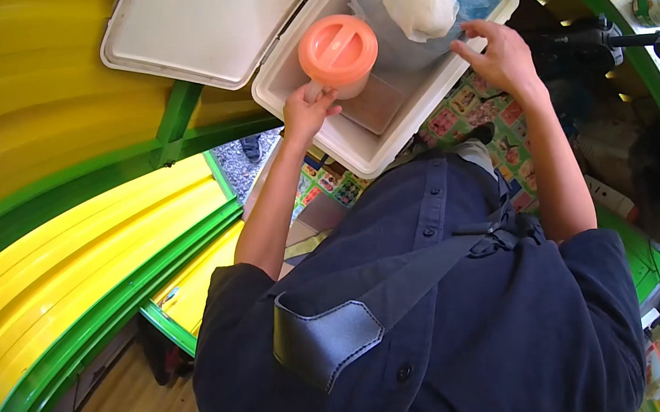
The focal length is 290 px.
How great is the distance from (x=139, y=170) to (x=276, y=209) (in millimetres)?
413

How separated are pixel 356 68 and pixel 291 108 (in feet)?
0.43

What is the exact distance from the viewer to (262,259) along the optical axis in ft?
1.45

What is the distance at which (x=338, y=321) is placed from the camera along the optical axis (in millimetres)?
197

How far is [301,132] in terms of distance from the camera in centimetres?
45.6

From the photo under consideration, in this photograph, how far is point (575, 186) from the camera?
26.2 centimetres

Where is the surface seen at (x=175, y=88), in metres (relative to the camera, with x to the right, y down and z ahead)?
(-0.329, -0.234, 0.491)

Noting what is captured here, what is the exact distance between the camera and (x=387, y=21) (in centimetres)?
44.9

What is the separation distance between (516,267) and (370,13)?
490 mm

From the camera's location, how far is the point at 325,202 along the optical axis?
1.37 meters

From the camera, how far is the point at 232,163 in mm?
1704

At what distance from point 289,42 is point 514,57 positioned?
15.59 inches

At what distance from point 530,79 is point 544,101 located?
1.32 inches

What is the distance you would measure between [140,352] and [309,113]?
2696 millimetres

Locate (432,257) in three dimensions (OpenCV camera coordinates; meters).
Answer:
(0.091, 0.047, 0.243)

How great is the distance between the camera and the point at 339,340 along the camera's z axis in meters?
0.19

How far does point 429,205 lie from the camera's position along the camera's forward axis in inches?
12.50

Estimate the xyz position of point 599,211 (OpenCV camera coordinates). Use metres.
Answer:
(1.031, 0.038, 0.735)
